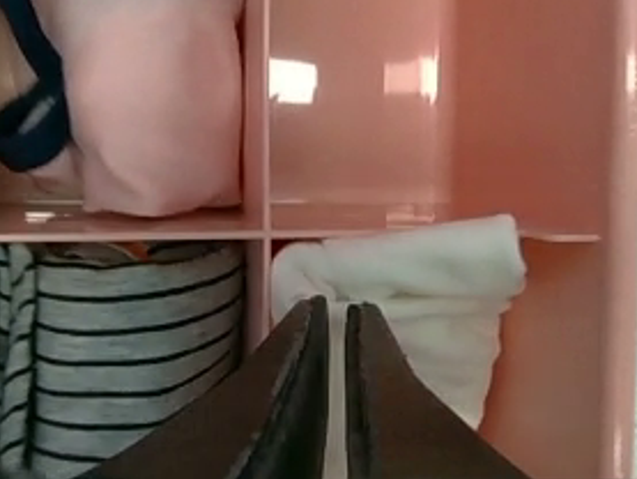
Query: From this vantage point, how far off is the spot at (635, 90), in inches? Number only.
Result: 6.1
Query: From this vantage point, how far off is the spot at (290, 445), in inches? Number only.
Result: 4.1
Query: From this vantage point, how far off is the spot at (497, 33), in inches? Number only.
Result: 8.0
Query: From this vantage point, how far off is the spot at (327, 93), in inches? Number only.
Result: 8.9
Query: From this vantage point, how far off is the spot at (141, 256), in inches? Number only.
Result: 6.9
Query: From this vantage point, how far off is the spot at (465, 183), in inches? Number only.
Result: 8.8
